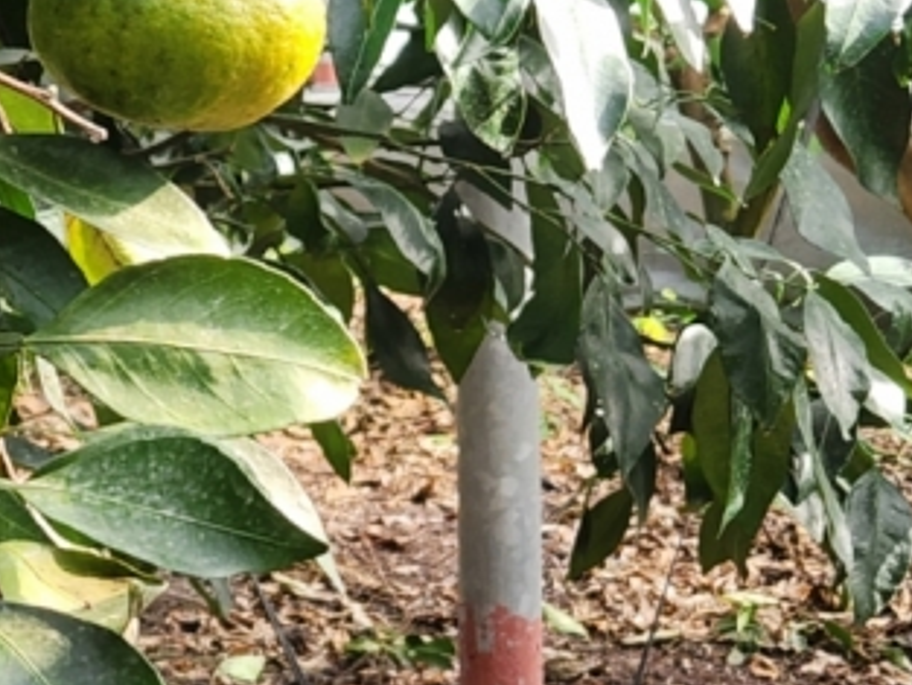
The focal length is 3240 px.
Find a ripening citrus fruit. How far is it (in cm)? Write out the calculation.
Location: (179, 21)
Opposite edges: (33, 10), (324, 33)
Span in pixels = sqrt((324 - 33)^2 + (33 - 10)^2) = 292 px
Physical span ≈ 7.1 cm
Depth = focal length * physical span / span in pixels = 3240 * 7.1 / 292 = 78.8 cm
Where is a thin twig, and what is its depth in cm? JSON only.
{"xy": [18, 85], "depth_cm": 86.6}
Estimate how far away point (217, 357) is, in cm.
79.3
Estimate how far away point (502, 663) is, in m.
1.617
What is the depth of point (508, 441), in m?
1.570
